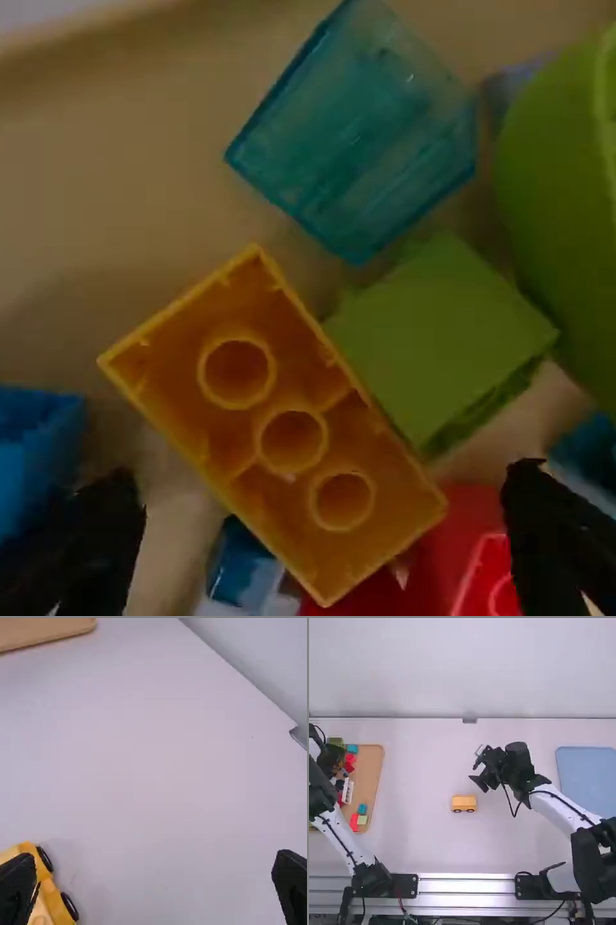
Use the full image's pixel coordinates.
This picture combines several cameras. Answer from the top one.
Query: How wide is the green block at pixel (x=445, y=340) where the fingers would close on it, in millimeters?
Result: 33 mm
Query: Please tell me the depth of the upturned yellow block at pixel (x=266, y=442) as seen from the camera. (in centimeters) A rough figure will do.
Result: 9 cm
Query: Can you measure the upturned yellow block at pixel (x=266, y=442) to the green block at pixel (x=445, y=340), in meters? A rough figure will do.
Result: 0.04 m
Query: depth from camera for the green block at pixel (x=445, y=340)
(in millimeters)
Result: 92 mm
